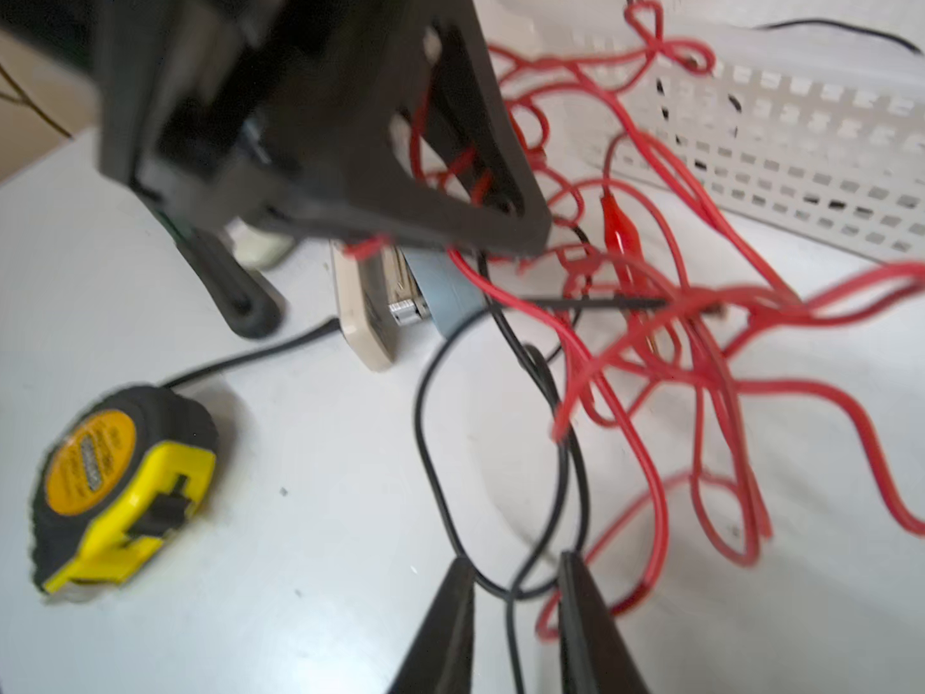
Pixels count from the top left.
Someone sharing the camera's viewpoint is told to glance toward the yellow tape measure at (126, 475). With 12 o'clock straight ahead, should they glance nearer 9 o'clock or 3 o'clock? 9 o'clock
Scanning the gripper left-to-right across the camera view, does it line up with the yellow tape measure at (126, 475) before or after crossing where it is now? before
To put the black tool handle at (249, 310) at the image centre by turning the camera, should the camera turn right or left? left
